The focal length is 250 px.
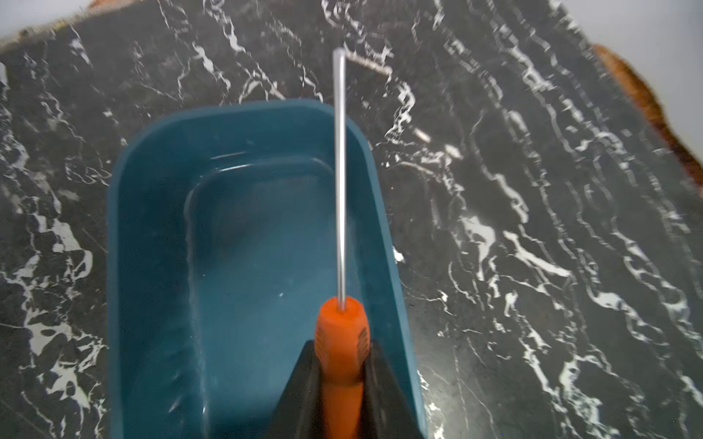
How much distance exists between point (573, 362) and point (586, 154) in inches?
7.88

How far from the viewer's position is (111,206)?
0.144 metres

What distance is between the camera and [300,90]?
241 mm

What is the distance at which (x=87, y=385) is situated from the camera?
18.0 cm

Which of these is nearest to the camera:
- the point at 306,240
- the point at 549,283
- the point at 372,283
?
the point at 372,283

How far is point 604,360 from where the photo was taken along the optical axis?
0.229 meters

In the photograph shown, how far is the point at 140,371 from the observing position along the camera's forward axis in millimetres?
144

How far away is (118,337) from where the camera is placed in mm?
134

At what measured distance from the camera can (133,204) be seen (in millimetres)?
156

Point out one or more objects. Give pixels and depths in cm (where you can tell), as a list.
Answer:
- teal storage box [152, 247]: 16.8 cm
- screwdriver [341, 326]

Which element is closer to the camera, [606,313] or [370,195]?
[370,195]

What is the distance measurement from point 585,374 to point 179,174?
1.272ft

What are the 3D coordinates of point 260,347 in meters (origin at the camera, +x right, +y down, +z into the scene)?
(-0.066, 0.099, 0.195)

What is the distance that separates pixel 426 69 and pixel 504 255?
196 millimetres

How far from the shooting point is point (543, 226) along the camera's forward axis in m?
0.245

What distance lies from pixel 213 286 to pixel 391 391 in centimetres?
18.2

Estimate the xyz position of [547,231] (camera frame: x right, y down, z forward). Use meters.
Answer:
(0.203, 0.016, 0.245)

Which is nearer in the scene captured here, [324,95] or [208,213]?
[208,213]
